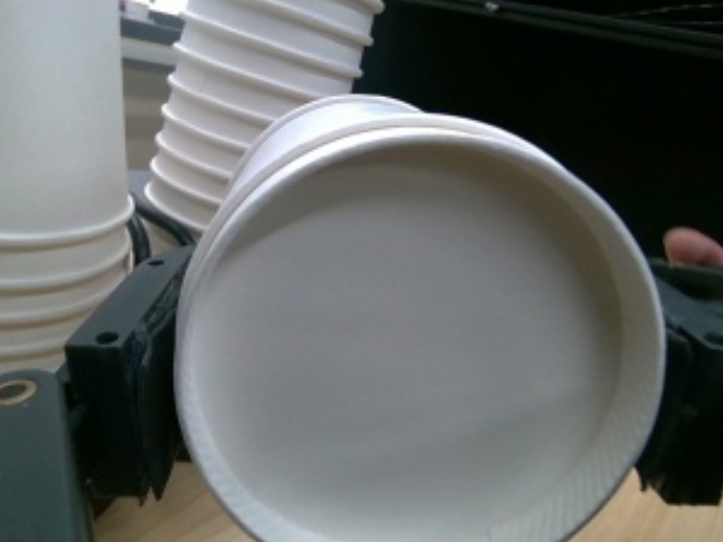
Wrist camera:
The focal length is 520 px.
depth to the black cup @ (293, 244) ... black cup not visible
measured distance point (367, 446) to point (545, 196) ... 5 centimetres
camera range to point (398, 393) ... 8 centimetres
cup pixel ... (420, 336)
